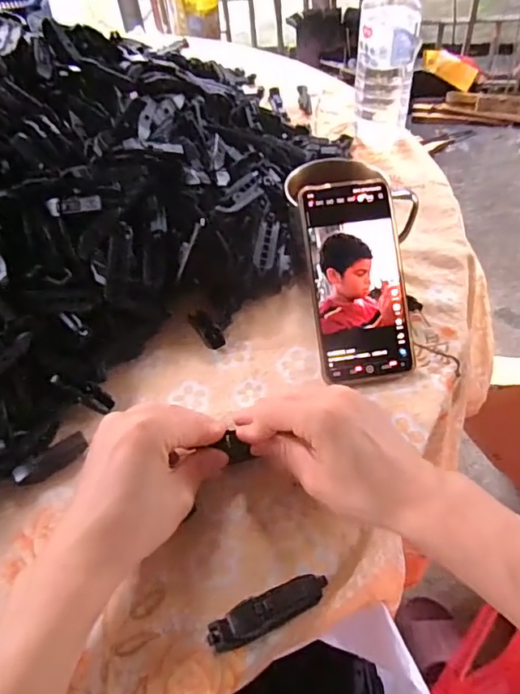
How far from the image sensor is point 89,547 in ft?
0.962

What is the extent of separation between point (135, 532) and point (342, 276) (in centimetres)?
24.5

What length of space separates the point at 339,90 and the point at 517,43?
1712mm

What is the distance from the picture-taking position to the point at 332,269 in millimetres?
423

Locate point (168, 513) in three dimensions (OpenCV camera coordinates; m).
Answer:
(-0.055, 0.100, 0.323)

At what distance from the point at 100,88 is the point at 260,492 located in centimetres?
40.2

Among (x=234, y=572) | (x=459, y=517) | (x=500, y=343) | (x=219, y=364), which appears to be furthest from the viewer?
(x=500, y=343)

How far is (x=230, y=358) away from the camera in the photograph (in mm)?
457

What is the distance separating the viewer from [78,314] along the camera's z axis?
42.9 cm

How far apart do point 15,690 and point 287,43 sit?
2.453 m

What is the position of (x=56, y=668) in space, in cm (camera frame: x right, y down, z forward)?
(-10.2, 16.1, 27.5)

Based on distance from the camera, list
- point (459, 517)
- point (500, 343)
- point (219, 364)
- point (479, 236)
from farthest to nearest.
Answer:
point (479, 236) → point (500, 343) → point (219, 364) → point (459, 517)

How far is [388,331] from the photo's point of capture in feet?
1.404

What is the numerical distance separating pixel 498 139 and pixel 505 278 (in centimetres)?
74.0

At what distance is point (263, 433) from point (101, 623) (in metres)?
0.149

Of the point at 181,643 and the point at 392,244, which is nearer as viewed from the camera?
the point at 181,643

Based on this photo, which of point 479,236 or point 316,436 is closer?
point 316,436

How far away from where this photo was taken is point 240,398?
430mm

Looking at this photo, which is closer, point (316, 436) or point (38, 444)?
point (316, 436)

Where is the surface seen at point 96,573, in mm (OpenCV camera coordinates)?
(-88, 123, 293)

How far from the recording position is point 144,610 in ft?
1.091

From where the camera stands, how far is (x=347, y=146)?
0.651 metres

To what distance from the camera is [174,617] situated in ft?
1.081
